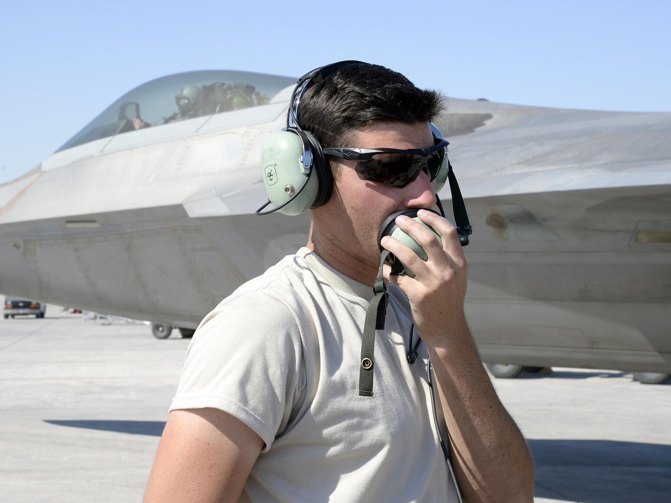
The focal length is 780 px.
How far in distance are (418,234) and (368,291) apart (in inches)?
11.5

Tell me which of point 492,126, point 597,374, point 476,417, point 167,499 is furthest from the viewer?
point 597,374

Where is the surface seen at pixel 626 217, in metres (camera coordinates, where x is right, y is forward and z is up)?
(1.62, 4.45, 0.19)

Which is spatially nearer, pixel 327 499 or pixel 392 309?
pixel 327 499

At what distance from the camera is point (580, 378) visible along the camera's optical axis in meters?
14.8

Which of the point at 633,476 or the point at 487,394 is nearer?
the point at 487,394

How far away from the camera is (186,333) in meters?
21.6

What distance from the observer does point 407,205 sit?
1514 millimetres

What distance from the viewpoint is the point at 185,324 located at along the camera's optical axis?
20.8 feet

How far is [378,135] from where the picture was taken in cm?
152

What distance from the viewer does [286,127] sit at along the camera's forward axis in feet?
5.70

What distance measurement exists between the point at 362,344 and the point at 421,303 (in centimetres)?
14

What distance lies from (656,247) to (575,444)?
4389 mm

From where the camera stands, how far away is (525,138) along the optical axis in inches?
217

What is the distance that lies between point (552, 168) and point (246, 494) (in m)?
3.86

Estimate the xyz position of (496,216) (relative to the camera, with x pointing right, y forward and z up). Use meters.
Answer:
(0.97, 4.79, 0.21)

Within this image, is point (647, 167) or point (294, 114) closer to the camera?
point (294, 114)

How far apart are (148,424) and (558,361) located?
18.0 ft

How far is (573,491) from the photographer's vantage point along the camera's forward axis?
6.27m

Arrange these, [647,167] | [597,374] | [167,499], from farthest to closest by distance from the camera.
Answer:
[597,374] → [647,167] → [167,499]

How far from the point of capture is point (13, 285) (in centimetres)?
709

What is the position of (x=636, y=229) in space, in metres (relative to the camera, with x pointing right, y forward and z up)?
(1.69, 4.49, 0.12)

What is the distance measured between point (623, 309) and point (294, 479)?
12.6ft
